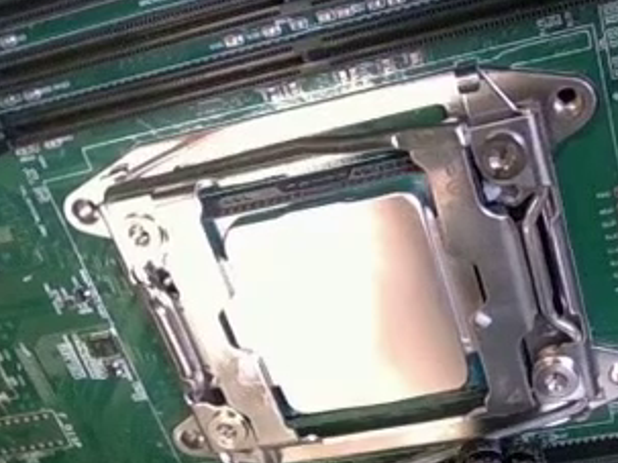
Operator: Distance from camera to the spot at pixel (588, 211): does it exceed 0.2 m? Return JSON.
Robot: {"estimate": false}
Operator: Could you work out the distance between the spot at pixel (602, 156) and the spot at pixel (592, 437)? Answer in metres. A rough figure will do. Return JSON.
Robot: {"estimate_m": 0.06}
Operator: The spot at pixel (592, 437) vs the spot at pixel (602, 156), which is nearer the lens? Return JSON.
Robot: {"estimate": "spot at pixel (602, 156)"}
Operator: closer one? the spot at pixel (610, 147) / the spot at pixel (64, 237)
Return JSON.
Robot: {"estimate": "spot at pixel (610, 147)"}
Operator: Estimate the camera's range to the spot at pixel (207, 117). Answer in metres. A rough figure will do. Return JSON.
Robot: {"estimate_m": 0.15}
